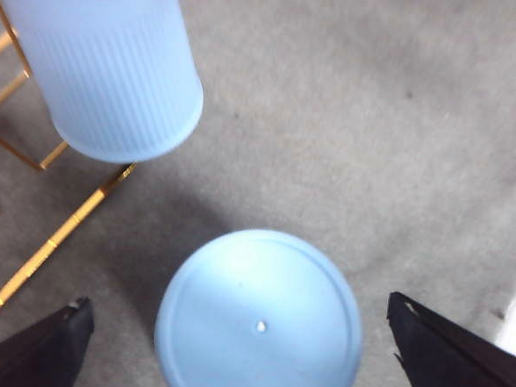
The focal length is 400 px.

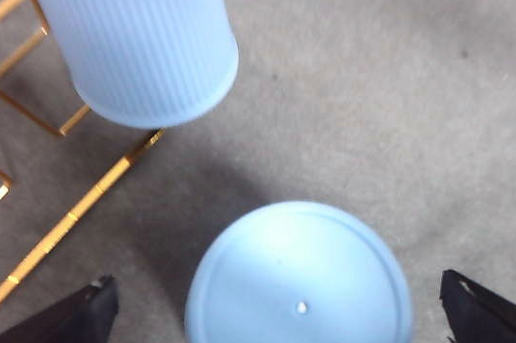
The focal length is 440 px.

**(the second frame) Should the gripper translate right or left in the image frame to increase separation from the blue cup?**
Right.

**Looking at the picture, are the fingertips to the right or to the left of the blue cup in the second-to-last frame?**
Right.

